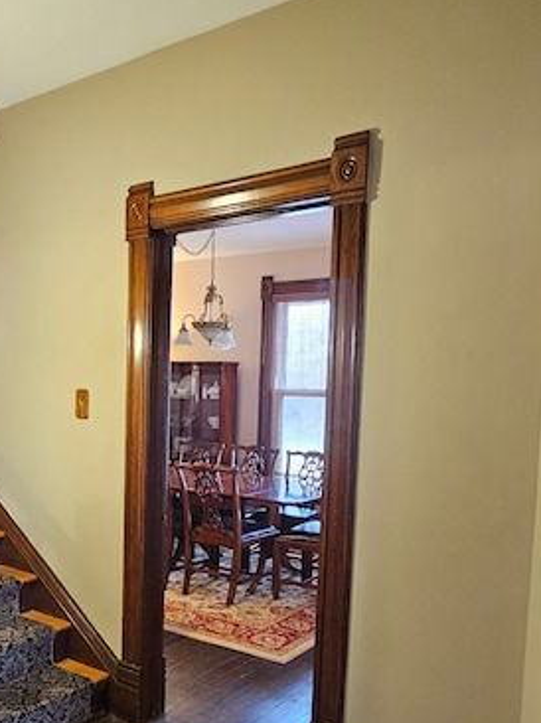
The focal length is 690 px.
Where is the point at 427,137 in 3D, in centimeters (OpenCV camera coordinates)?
(49, -71, 246)

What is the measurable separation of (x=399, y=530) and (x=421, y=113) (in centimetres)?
139

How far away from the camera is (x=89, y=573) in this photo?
315 centimetres

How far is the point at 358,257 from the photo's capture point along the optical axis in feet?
8.30

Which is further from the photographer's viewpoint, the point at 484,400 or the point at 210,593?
the point at 210,593

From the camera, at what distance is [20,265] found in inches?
139

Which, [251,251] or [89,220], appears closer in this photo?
[89,220]

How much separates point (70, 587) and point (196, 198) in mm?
1921

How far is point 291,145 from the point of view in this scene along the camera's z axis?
2.73 meters

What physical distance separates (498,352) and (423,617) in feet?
2.99

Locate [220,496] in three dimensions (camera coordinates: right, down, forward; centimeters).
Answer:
(-38, 101, 489)

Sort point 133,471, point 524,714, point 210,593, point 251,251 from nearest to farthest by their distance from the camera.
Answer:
point 524,714, point 133,471, point 210,593, point 251,251

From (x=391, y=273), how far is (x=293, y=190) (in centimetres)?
52

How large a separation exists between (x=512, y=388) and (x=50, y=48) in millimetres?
2373

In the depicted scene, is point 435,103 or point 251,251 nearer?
point 435,103

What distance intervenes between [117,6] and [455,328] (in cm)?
177

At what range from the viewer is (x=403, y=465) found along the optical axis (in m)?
2.40

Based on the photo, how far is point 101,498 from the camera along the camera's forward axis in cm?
314

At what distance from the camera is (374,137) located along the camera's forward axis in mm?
2558

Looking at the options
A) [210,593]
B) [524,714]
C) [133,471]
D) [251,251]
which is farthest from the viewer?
[251,251]

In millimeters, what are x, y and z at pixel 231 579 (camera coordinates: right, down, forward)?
(-287, 1565, 4712)

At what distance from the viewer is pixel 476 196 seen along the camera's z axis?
237cm

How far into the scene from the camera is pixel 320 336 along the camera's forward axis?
7.00m
